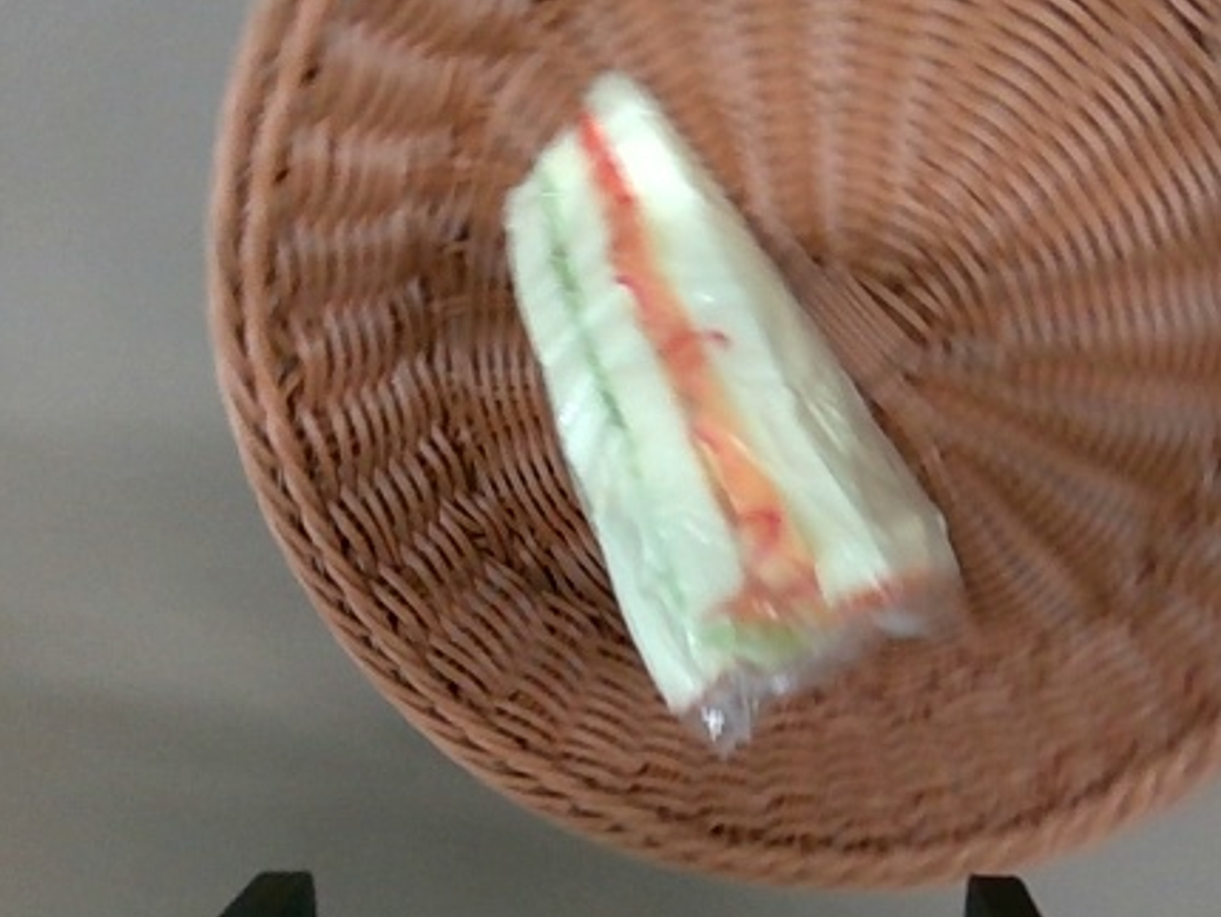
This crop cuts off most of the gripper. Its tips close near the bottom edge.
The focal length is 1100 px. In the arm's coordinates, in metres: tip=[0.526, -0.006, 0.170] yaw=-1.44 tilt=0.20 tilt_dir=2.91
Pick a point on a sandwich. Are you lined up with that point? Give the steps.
Sandwich: at (714, 484)
Going straight down, the gripper lands at: (680, 745)
Offset right in the picture: about 0.005 m
Offset up in the picture: about 0.044 m
Picture right, in the arm's axes = (cos(yaw), sin(yaw)) = (cos(-1.44), sin(-1.44)) = (0.130, -0.991)
Picture up, in the arm's axes = (-sin(yaw), cos(yaw)) = (0.991, 0.130)
Move = offset right * picture right + offset up * picture up = 0.005 * (0.130, -0.991) + 0.044 * (0.991, 0.130) = (0.044, 0.001) m
New position = tip + move = (0.526, -0.006) + (0.044, 0.001) = (0.570, -0.005) m
Distance to move = sqrt(0.044^2 + 0.001^2) = 0.044 m
Lined up (within 0.02 m)? 0.044 >= 0.02, so no
